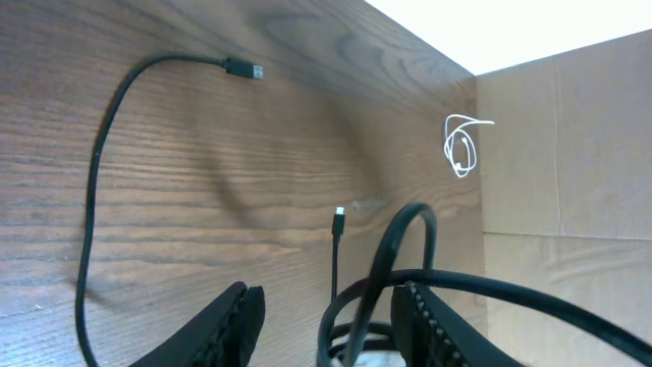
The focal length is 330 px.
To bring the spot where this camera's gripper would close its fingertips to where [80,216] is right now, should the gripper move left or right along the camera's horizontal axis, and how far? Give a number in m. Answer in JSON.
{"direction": "left", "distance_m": 0.170}

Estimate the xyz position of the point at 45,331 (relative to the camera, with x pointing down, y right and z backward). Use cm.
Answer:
(9.4, -18.1, -20.9)

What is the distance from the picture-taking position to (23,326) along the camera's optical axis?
20.3 cm

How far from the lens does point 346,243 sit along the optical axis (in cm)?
43.9

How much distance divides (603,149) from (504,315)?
0.446 metres

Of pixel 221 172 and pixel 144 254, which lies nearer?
pixel 144 254

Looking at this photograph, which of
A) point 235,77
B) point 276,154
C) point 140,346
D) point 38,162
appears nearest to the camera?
point 38,162

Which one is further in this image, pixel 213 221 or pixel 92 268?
pixel 213 221

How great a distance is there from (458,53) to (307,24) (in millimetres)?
451

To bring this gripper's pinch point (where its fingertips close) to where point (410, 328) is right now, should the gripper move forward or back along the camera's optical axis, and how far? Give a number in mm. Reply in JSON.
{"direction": "back", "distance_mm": 29}

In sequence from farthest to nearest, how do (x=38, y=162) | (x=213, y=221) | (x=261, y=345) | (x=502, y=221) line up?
(x=502, y=221), (x=213, y=221), (x=38, y=162), (x=261, y=345)

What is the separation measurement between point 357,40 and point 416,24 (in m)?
0.174

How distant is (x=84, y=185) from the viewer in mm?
228

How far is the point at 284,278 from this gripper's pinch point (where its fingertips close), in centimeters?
27.6

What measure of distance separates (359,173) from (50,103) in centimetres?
33.9

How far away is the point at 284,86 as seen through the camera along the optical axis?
37.1cm

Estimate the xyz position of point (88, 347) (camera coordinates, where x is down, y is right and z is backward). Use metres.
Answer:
(0.112, -0.165, -0.225)

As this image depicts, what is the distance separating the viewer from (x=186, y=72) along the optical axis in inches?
11.27

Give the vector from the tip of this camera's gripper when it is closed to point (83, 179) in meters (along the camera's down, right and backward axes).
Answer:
(-0.037, -0.170, -0.133)

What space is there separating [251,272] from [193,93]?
17.6cm

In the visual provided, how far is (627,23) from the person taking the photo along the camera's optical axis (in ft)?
2.054

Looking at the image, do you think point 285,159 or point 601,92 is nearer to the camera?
point 285,159

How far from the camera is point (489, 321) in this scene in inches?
33.40

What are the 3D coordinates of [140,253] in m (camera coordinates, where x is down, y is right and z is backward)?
(0.053, -0.145, -0.253)

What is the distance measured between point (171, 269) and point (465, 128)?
2.356ft

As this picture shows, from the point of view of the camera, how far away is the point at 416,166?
595 mm

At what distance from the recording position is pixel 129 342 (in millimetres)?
245
